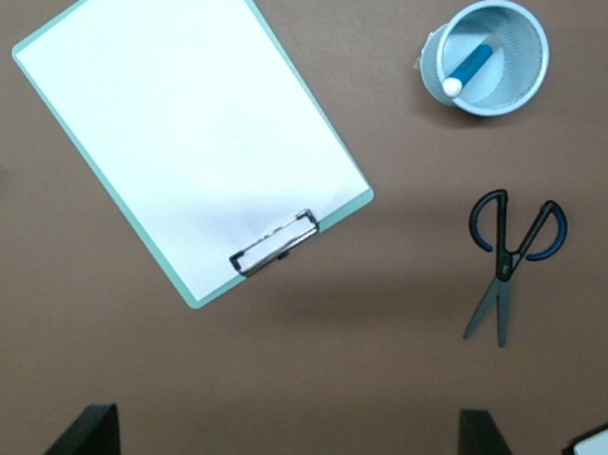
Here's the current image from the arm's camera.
depth from camera for point (20,325)
Answer in centimeters. A rough figure will do.

62

What's the depth to point (277,421) in centimeters? A rough figure will do.

63

Range to point (44,102) in centimeters? A rough figure will do.

57

Camera-to-point (422,55) range in centimeters? A rough figure will do.

53

